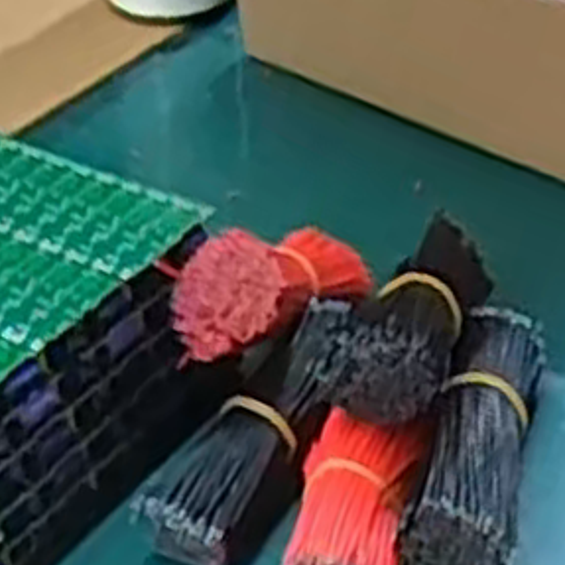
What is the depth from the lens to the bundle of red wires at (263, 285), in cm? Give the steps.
Opposite edges: (173, 328), (351, 246)
Real size parallel to the image plane ≈ 6.5 cm
Apparent size = sqrt((351 - 173)^2 + (328 - 246)^2) = 196 px
Focal length ≈ 1390 px
Depth = focal length * real size / apparent size = 1390 * 6.5 / 196 = 46.1 cm
